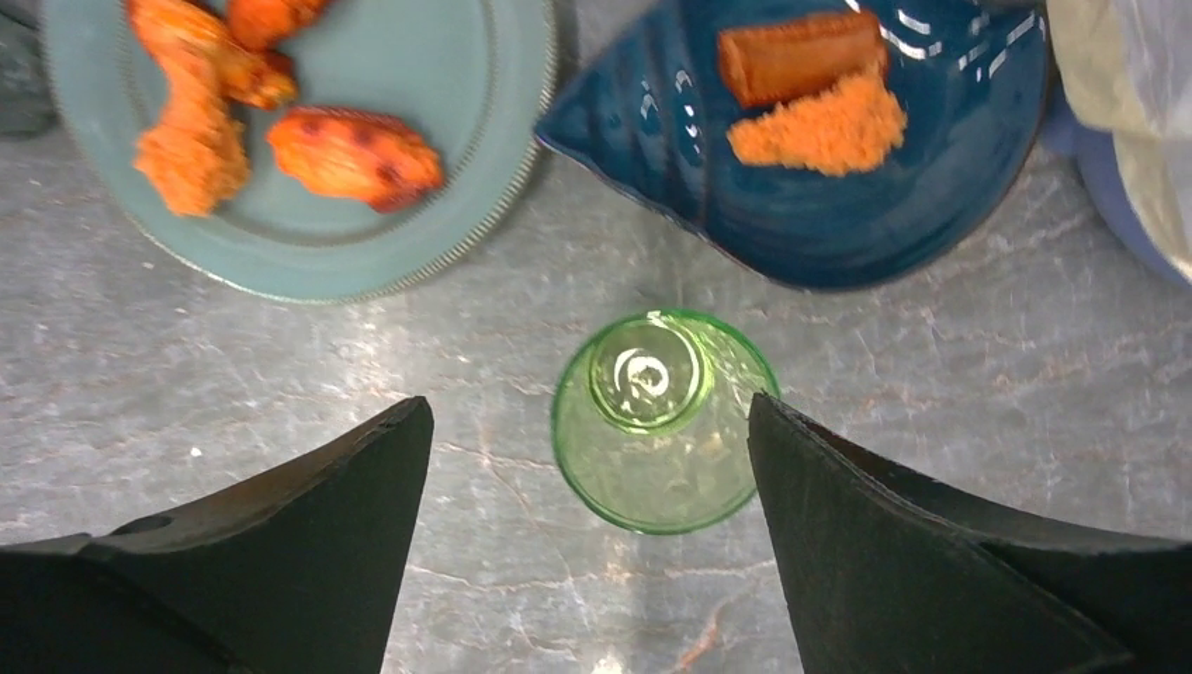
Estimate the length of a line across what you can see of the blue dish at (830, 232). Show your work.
True size ≈ 20.7 cm
Edge pixels: (544, 144), (1031, 144)
Size in the image = 1031 - 544 = 487 px
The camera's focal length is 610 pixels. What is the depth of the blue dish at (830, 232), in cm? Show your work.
Depth = focal length * true size / size in the image = 610 * 20.7 / 487 = 25.9 cm
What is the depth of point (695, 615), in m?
0.327
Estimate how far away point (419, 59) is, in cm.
27.2
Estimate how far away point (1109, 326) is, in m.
0.302
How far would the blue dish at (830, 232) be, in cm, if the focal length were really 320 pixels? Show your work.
Depth = focal length * true size / size in the image = 320 * 20.7 / 487 = 13.6 cm
